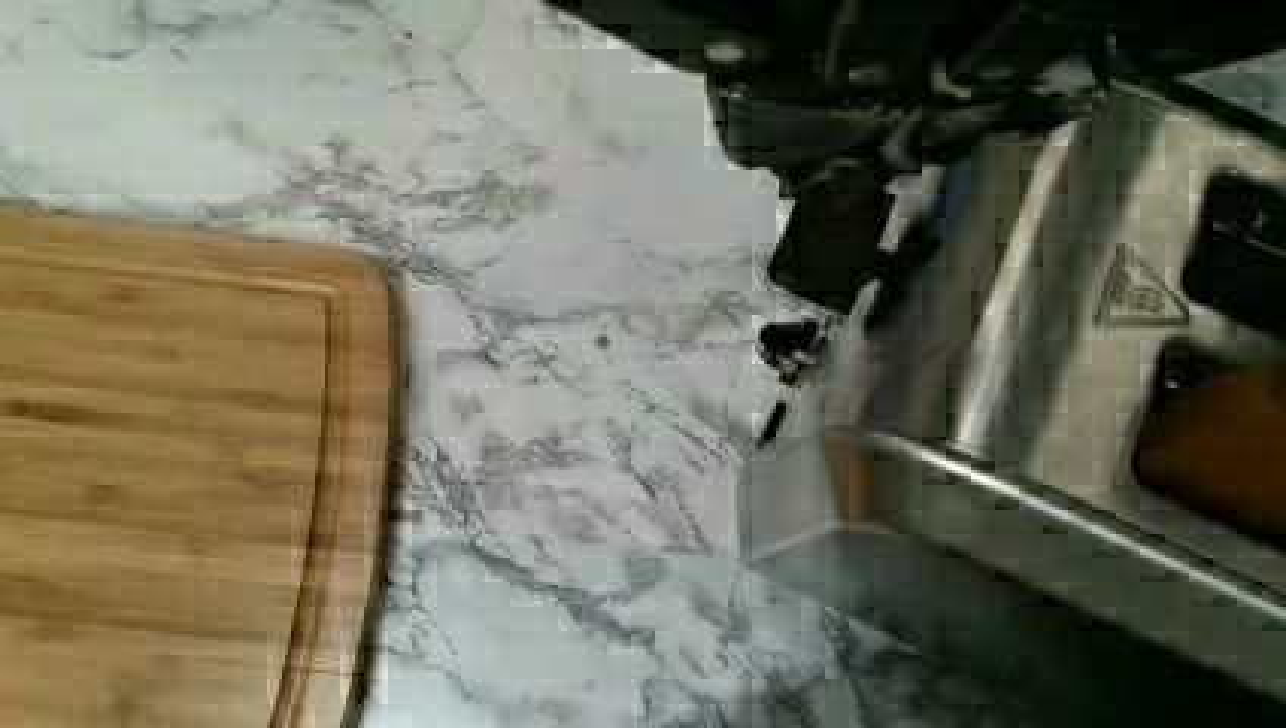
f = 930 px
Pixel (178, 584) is 1.9 centimeters above the counter.
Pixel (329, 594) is 1.8 centimeters above the counter.
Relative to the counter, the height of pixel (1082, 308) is 18.7 centimeters.
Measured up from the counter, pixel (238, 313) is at 1.9 centimeters.
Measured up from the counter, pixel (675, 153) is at 0.0 centimeters.
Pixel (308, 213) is 0.0 centimeters above the counter.
